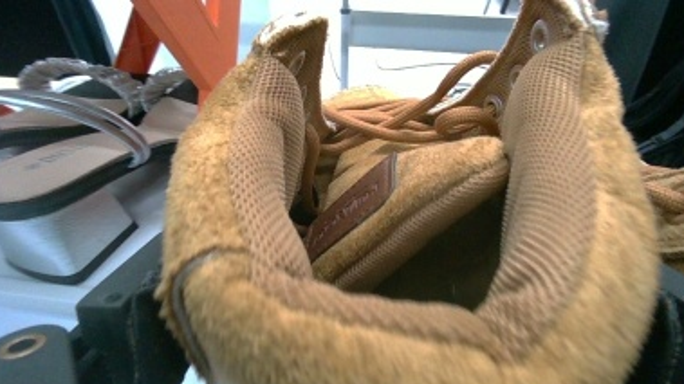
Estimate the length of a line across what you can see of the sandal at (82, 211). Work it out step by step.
Actual size ~ 8.8 cm
Edges: (77, 103), (85, 276)
Size in the image = sqrt((85 - 77)**2 + (276 - 103)**2) = 173 px
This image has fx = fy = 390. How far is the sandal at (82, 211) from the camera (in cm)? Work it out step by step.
Distance = focal length * actual size / size in the image = 390 * 8.8 / 173 = 19.8 cm
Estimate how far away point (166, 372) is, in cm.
7.9
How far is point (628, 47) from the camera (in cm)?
125.3
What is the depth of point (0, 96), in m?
0.173
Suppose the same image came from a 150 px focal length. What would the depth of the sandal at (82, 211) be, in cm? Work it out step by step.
Distance = focal length * actual size / size in the image = 150 * 8.8 / 173 = 7.6 cm
